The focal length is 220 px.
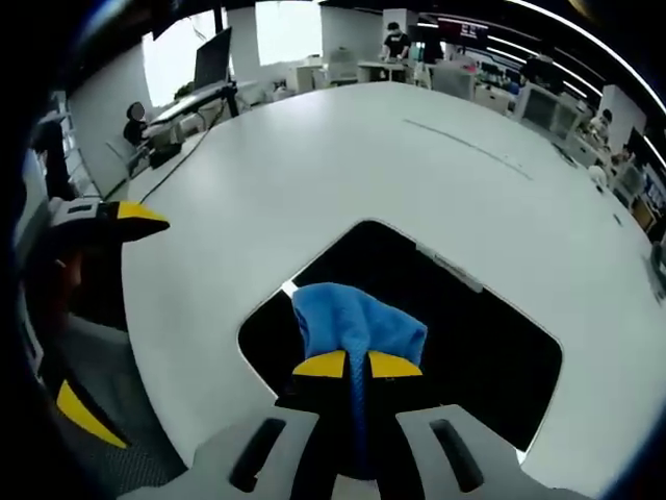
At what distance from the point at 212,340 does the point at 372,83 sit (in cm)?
108.6

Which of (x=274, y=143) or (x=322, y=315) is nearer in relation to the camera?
(x=322, y=315)

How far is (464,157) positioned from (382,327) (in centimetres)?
32.4

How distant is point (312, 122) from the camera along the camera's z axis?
39.9 cm

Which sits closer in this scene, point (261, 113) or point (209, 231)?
point (209, 231)

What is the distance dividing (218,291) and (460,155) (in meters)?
0.386

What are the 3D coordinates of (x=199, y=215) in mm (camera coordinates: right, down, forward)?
(-184, -50, 227)

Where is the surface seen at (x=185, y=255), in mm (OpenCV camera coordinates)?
(-171, 0, 188)

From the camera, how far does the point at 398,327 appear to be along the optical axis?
0.118 metres

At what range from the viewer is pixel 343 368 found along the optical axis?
0.089m

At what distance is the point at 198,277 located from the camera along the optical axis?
172 mm

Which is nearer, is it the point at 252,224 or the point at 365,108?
the point at 252,224

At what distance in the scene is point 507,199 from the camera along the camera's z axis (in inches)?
9.26

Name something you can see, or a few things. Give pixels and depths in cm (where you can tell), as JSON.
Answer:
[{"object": "mirror", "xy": [468, 322]}, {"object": "blue cleaning cloth", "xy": [354, 318], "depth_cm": 12.2}]

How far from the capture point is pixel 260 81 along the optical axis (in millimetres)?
3393

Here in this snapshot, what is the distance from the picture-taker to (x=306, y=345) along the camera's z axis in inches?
4.56

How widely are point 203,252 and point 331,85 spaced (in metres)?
3.576

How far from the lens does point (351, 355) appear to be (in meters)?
0.104
